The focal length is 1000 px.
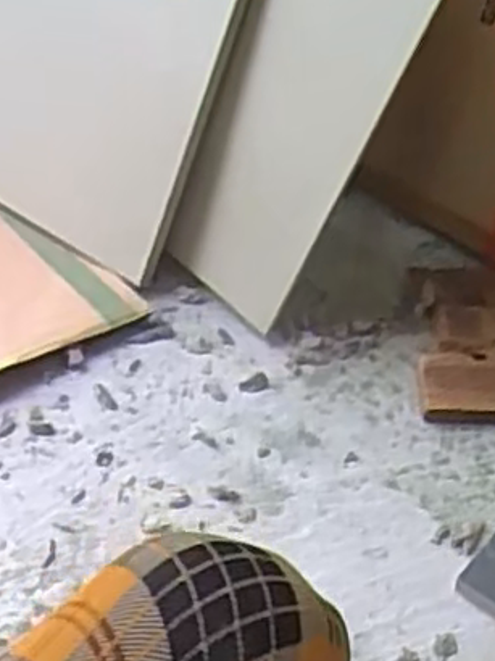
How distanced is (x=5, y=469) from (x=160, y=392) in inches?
6.41

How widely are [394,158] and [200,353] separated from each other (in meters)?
0.375

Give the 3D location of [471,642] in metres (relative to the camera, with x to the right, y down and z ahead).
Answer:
(0.181, 0.252, 0.771)

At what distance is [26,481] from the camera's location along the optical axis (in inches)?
34.81

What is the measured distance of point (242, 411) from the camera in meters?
0.950

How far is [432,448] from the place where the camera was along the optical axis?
3.015 ft

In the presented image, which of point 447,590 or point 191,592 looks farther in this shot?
point 447,590

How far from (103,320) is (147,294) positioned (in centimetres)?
6.8

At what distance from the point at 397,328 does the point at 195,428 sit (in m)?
0.234

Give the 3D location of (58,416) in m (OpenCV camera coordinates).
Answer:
(-0.173, 0.082, 0.936)

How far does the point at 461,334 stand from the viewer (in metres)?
0.995

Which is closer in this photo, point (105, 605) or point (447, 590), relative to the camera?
point (105, 605)

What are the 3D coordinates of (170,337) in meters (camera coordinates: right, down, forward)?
(-0.076, 0.010, 1.014)

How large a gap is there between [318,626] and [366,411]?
59.3 cm

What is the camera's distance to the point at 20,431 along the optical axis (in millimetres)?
922

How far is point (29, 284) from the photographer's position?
103.6cm

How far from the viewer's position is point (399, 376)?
3.222 ft

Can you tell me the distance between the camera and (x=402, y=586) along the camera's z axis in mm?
815

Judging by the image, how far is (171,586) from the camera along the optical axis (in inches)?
14.22

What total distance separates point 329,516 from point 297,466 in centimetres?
6.3
